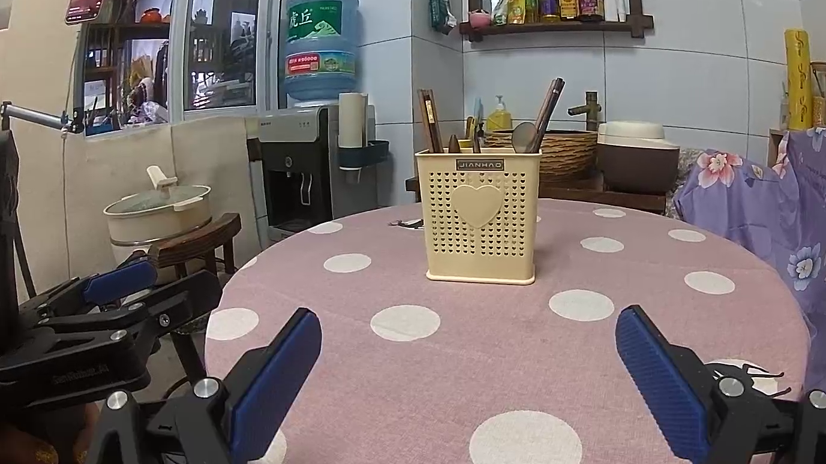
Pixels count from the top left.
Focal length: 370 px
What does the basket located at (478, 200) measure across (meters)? around 0.130 meters
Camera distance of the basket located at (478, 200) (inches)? around 16.2 inches
